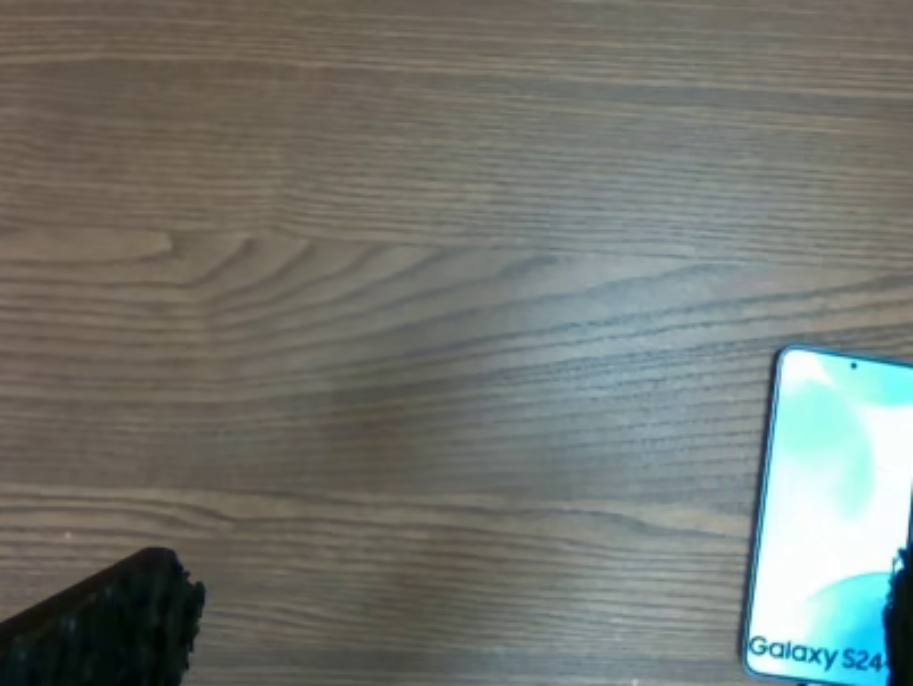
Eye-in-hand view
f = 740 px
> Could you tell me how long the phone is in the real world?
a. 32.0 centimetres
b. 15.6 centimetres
b.
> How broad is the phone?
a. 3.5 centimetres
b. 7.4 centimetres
b.
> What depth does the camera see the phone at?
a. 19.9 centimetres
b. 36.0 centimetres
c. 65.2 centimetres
b.
